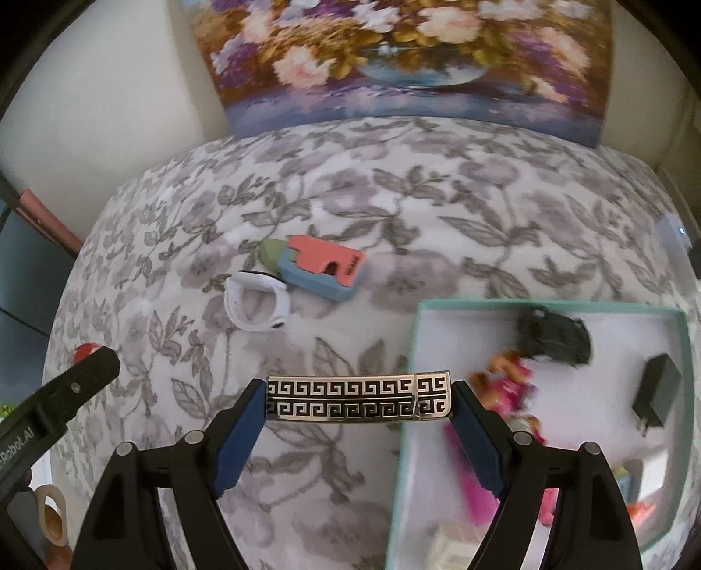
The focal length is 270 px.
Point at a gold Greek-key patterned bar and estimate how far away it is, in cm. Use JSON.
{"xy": [405, 397], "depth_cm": 10.3}
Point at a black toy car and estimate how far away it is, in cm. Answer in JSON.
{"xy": [551, 335], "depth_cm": 13.5}
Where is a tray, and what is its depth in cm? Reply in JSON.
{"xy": [456, 333], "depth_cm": 17.9}
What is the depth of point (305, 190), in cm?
26.6
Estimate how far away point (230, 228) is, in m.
0.27
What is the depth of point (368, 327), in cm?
19.7
